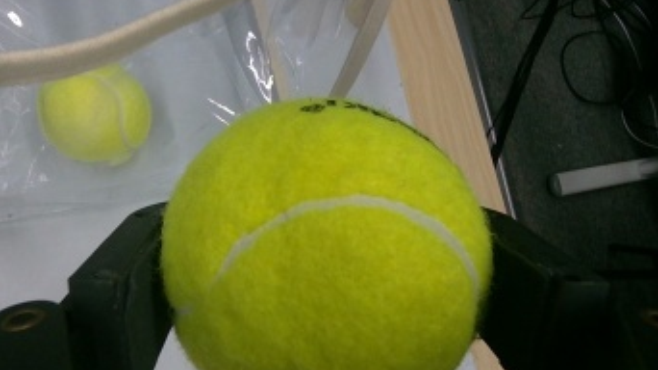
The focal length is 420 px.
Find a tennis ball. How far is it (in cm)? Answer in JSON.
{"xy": [328, 237], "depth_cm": 6.3}
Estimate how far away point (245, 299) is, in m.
0.065
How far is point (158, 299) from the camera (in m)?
0.080
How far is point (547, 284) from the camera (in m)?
0.069
